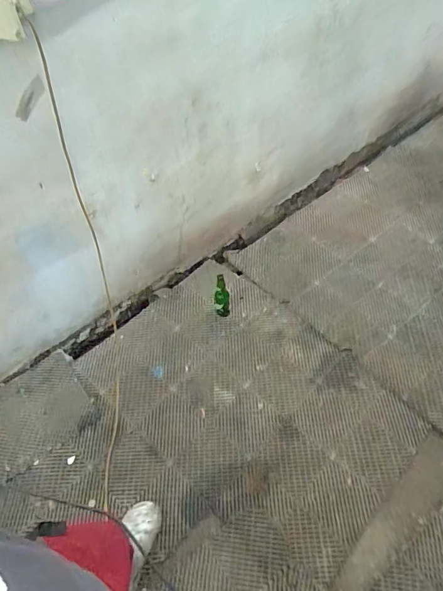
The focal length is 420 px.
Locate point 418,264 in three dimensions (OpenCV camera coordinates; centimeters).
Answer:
(90.1, -14.2, 193.5)

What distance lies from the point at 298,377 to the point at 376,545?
1.894 ft

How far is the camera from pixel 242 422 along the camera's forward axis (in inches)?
59.62

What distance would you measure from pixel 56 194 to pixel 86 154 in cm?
17.1

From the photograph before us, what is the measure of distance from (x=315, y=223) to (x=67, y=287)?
50.05 inches

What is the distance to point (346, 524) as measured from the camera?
4.382 feet

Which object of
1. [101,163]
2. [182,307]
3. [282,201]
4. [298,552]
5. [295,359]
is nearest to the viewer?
[298,552]

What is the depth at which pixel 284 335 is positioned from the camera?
66.26 inches

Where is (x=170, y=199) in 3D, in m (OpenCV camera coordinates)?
(-0.202, -0.379, 1.673)

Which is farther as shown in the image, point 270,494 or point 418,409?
point 418,409

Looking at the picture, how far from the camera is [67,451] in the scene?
4.874ft

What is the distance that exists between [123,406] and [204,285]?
651 millimetres

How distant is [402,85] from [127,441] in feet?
7.157

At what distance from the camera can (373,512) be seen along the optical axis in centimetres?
134.4

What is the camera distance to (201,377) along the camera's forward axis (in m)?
1.630

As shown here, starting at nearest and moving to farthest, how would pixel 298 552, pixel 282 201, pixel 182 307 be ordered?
1. pixel 298 552
2. pixel 182 307
3. pixel 282 201

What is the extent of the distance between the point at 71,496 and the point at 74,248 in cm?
84.1

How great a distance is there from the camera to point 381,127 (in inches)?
93.46

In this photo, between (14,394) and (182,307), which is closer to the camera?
(14,394)

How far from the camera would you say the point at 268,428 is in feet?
4.924

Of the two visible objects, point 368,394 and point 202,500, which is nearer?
point 202,500

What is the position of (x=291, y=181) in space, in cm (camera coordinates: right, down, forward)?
(35.1, -57.1, 212.0)

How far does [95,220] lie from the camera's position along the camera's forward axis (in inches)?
58.16
